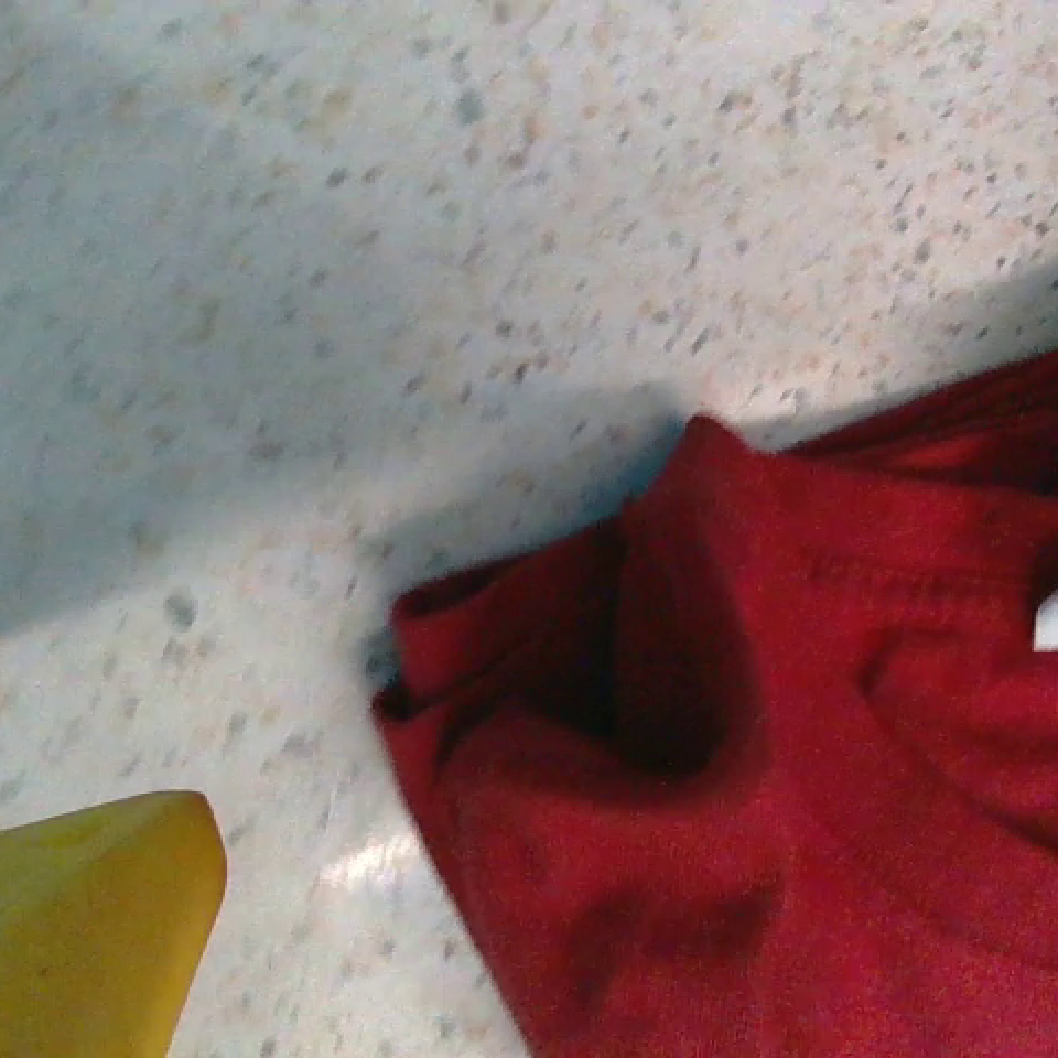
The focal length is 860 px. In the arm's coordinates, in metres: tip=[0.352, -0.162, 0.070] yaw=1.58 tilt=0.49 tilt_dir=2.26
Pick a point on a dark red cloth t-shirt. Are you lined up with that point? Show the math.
Dark red cloth t-shirt: pixel (746, 761)
Spot straight below the gripper: (581, 763)
Error right in the picture ≈ 0.019 m
Error up in the picture ≈ 0.001 m
Picture right, in the arm's axes = (cos(yaw), sin(yaw)) = (cos(1.58), sin(1.58)) = (-0.009, 1.000)
Picture up, in the arm's axes = (-sin(yaw), cos(yaw)) = (-1.000, -0.009)
Move = error right × picture right + error up × picture up = 0.019 × (-0.009, 1.000) + 0.001 × (-1.000, -0.009) = (-0.001, 0.019) m
Goal = tip + move = (0.352, -0.162) + (-0.001, 0.019) = (0.351, -0.143) m
Length of the move = √((-0.001)² + 0.019²) = 0.019 m
Lined up (within 0.02 m)? 0.019 < 0.02, so yes
